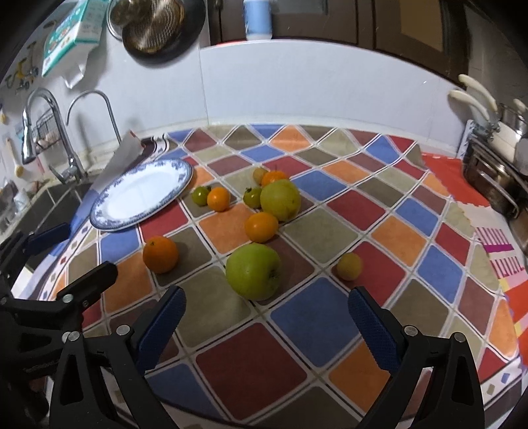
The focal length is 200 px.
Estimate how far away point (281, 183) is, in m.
0.232
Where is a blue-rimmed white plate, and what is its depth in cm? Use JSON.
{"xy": [109, 223], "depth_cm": 25.3}
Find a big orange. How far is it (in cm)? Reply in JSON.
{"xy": [160, 254], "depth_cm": 18.8}
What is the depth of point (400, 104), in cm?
35.0
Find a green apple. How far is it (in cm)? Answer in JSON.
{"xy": [253, 271], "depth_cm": 15.6}
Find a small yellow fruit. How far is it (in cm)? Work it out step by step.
Pixel: (349, 266)
Endpoints: (341, 279), (357, 254)
Size in the image = √((357 − 341)² + (279 − 254)²) = 30 px
Real size ≈ 2.8 cm
Depth = focal length × real size / size in the image = 200 × 2.8 / 30 = 18.7 cm
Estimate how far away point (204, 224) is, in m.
0.257
